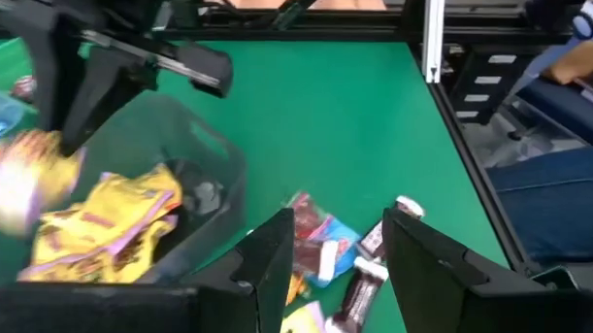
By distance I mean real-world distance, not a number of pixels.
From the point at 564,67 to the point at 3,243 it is 127.5 cm.
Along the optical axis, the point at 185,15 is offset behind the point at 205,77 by 27.9 cm.
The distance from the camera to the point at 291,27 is 50.9 cm.
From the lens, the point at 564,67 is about 90.8 cm away.
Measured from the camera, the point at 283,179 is 34.6 cm away.
